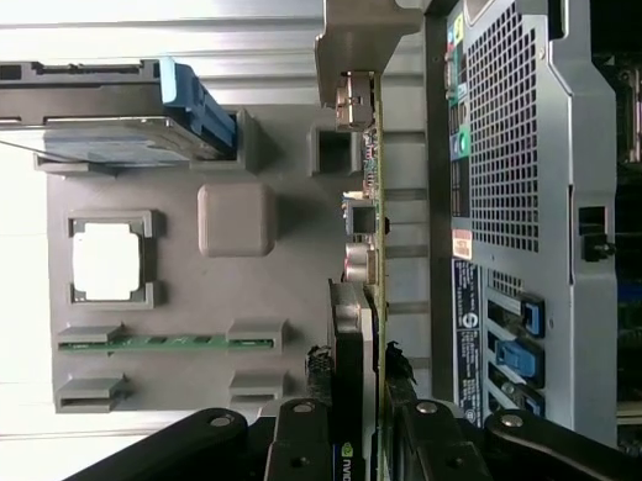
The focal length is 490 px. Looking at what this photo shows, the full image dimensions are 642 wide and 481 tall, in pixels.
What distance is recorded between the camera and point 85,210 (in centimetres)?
32.9

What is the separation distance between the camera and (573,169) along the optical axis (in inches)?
6.66

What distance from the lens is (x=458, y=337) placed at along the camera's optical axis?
0.327 meters

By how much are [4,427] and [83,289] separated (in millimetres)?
126

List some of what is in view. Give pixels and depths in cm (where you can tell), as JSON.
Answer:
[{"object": "slatted table", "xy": [187, 11], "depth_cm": 33.1}, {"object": "grey parts tray", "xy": [299, 292], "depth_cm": 33.7}, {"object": "gpu", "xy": [364, 232]}, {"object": "open computer case", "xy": [506, 110], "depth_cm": 22.9}, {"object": "hard drive", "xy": [88, 141], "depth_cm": 21.9}]

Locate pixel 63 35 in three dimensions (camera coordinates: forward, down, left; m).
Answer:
(0.333, -0.142, 0.178)

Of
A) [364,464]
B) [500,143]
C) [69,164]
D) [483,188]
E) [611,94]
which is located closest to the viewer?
[364,464]

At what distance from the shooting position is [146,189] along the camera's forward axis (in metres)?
0.331

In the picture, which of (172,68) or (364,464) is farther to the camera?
(172,68)

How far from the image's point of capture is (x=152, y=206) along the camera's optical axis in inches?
13.06

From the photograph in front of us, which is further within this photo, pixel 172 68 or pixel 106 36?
pixel 106 36

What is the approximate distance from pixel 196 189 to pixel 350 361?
227 millimetres

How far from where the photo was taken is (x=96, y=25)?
332 millimetres

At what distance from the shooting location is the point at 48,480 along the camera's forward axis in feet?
1.154

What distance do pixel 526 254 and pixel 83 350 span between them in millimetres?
266

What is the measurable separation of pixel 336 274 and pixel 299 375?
2.94 inches

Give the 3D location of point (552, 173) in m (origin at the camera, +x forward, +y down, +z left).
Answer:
(0.183, -0.026, -0.089)

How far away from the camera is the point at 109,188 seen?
1.083ft
